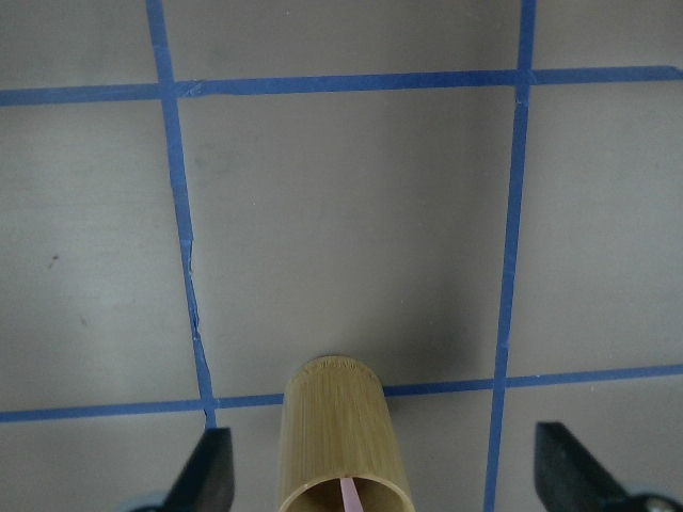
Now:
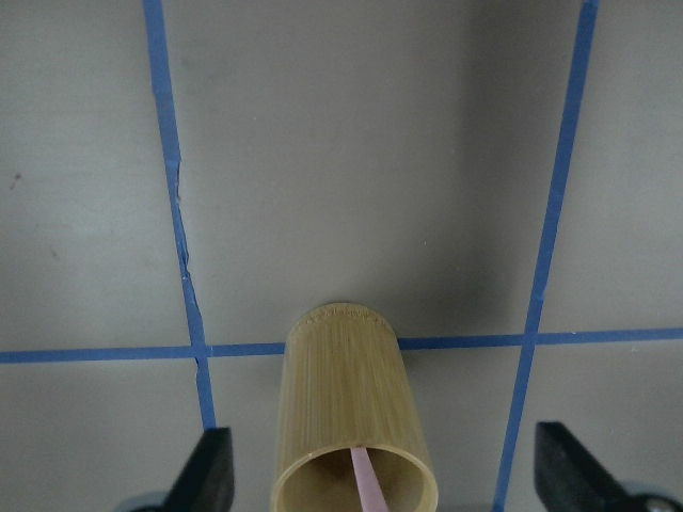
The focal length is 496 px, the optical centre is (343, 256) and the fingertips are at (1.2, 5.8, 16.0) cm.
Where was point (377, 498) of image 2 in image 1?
out of view
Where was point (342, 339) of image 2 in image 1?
[332, 387]
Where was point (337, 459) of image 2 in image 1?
[330, 494]
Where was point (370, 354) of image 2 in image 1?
[357, 398]
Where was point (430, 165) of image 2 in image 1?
[402, 237]
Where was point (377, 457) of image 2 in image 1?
[365, 490]
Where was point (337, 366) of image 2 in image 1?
[328, 409]
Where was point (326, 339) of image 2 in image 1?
[318, 387]
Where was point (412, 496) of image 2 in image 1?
out of view
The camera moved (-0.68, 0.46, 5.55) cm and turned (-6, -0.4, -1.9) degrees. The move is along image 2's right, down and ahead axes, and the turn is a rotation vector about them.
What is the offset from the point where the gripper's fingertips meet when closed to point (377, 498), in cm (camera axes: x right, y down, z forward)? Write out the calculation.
In image 1: out of view, so can't triangulate
Depth ≈ 17.7 cm
Right of the camera = (x - centre x) * depth / focal length = (377 - 343) * 17.7 / 496 = 1.2 cm
Down from the camera = (y - centre y) * depth / focal length = (498 - 256) * 17.7 / 496 = 8.6 cm
From the fingertips = (right, down, depth) - fingertips = (1.2, 8.6, 17.7) - (1.2, 5.8, 16.0) = (0.0, 2.8, 1.7) cm
Between the fingers? no
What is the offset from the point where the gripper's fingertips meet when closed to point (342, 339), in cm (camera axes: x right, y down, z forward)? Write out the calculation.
In image 1: (332, 387)
Lens distortion: small, but the parallax is too slight for a reliable depth
Depth ≈ 30.1 cm
Right of the camera = (x - centre x) * depth / focal length = (342 - 343) * 30.1 / 496 = -0.1 cm
Down from the camera = (y - centre y) * depth / focal length = (339 - 256) * 30.1 / 496 = 5.0 cm
From the fingertips = (right, down, depth) - fingertips = (-0.1, 5.0, 30.1) - (1.2, 5.8, 16.0) = (-1.3, -0.8, 14.1) cm
Between the fingers? no
